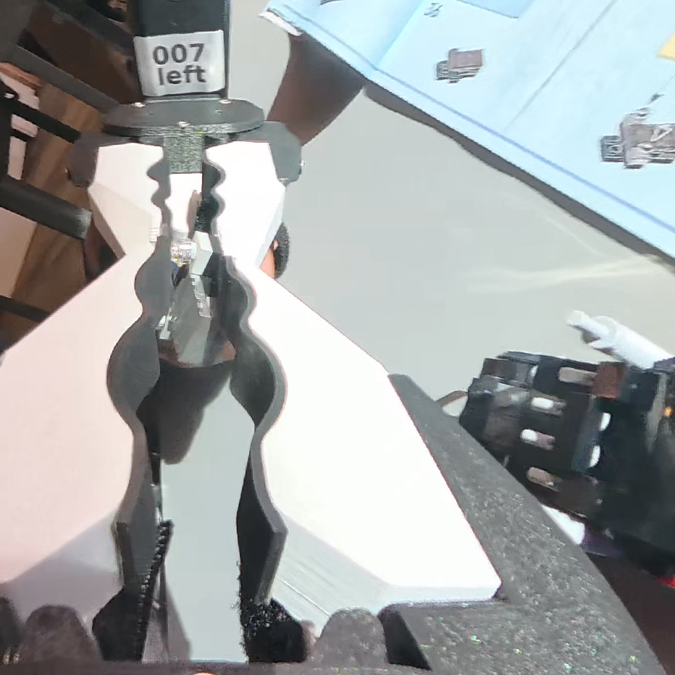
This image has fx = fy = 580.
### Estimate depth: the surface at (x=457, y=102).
Estimated at 26.1 cm.

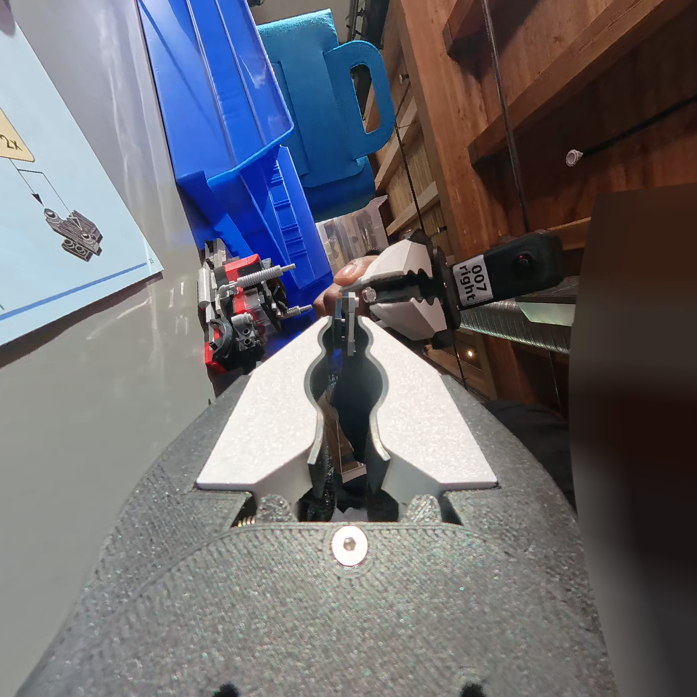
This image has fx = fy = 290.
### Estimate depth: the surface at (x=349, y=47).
Estimated at 53.2 cm.

